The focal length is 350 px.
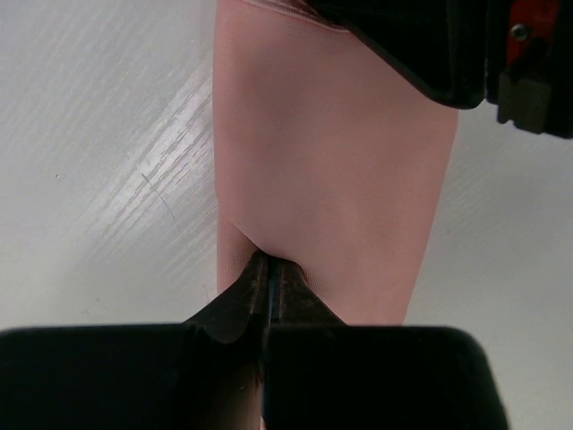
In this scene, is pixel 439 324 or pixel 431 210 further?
pixel 439 324

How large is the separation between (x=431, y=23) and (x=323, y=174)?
7.4 cm

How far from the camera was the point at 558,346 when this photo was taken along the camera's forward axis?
0.197 meters

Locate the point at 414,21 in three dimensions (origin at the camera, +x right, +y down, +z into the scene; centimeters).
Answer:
(2.6, -4.1, 7.1)

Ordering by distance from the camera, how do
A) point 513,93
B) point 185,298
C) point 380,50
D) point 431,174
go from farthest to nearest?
point 185,298 > point 431,174 > point 380,50 > point 513,93

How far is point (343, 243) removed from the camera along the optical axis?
152 mm

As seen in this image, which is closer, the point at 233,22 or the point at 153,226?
the point at 233,22

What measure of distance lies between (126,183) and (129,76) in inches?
1.57

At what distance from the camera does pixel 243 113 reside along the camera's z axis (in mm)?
125

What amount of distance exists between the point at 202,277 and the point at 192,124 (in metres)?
0.068

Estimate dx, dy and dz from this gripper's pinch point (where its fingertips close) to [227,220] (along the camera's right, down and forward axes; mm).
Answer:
(-19, -16, -5)

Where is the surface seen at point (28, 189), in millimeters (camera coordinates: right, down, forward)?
(-102, -12, 136)

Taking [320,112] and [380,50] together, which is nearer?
[380,50]

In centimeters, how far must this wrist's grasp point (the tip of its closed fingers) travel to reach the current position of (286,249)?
0.6

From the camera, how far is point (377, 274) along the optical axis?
0.162 metres

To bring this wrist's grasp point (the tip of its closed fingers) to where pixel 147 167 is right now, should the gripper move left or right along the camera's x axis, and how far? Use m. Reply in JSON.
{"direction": "left", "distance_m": 0.049}

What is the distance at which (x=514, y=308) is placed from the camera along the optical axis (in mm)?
182

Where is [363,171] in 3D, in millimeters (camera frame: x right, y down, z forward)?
(29, -19, 138)

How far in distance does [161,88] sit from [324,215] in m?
0.078

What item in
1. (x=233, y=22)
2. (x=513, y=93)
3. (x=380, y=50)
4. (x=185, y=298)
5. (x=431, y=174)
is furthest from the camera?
(x=185, y=298)

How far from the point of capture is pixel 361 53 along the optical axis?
0.118 meters

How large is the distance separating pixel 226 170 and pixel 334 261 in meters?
0.062

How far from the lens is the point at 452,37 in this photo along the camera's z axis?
0.052 metres

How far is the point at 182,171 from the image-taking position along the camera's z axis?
13.7cm

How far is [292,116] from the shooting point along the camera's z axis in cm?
12.6

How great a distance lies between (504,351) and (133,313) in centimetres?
20.0

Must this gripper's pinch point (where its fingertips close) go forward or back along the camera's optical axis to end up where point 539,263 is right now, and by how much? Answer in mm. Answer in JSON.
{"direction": "forward", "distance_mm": 20}
